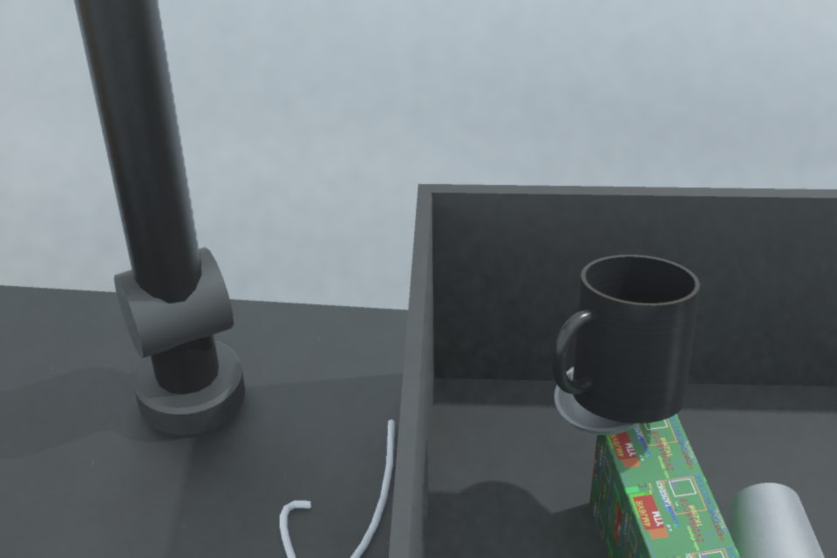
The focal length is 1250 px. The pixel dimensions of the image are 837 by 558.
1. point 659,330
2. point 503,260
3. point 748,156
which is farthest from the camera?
point 748,156

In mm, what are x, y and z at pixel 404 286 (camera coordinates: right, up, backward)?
(-18, -9, -1596)

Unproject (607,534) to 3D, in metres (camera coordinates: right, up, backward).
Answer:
(0.152, -0.206, -1.009)

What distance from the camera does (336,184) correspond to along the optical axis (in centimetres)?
150.1

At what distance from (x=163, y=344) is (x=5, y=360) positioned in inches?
9.19

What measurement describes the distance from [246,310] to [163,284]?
226mm

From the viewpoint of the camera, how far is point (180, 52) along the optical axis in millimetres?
1404

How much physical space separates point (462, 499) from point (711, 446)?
0.749 ft

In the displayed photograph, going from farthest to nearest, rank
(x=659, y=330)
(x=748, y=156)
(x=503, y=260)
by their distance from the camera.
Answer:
(x=748, y=156) > (x=503, y=260) > (x=659, y=330)

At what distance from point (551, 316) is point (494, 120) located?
0.372 m

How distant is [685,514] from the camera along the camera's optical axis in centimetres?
91.8

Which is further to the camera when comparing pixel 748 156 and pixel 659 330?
pixel 748 156

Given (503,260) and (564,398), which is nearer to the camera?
(564,398)

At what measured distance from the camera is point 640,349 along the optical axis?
89.7cm

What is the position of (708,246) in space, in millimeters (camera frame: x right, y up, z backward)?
(245, 28, -1055)

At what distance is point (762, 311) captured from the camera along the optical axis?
110.0 centimetres

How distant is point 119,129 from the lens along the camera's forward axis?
93.1 centimetres

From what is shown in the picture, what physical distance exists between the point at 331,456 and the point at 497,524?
163 millimetres

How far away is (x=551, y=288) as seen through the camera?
109.3 cm

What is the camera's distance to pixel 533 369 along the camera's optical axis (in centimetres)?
115.9

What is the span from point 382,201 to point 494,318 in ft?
1.401

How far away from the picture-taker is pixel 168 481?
42.79 inches

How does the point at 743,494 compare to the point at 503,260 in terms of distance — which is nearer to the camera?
the point at 743,494
